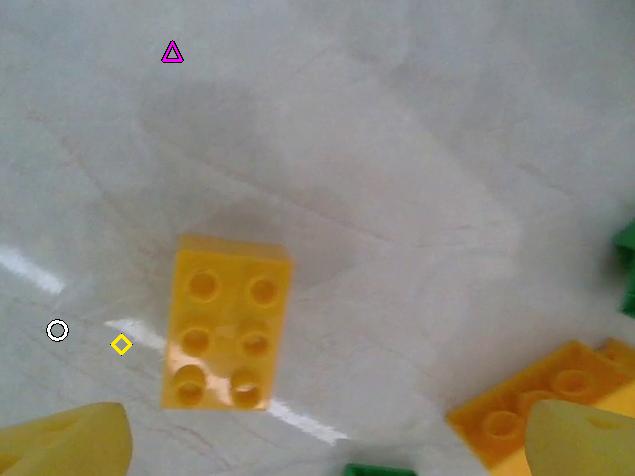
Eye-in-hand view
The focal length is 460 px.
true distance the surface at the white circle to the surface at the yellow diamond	0.02 m
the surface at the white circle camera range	0.13 m
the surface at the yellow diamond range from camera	0.14 m
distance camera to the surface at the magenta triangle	0.13 m
